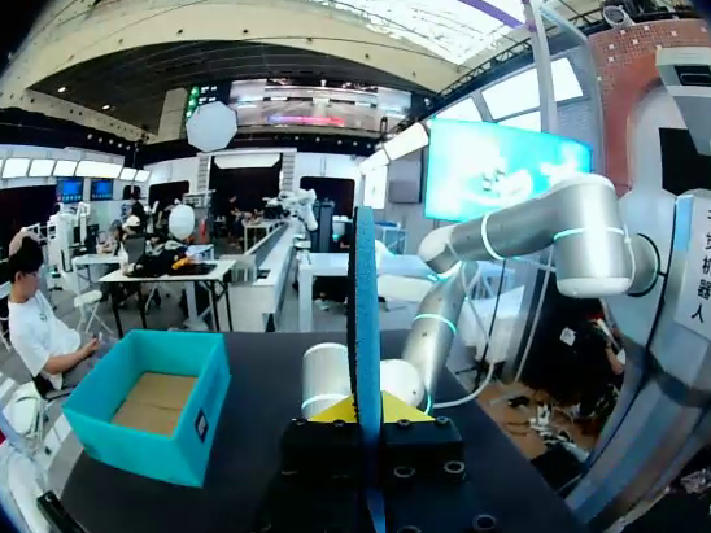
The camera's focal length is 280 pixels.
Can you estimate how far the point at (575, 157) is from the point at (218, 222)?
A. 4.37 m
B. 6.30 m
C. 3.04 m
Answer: B
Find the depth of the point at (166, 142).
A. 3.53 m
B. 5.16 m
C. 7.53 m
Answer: B
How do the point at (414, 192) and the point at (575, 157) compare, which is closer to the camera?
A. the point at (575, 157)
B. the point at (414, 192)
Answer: A
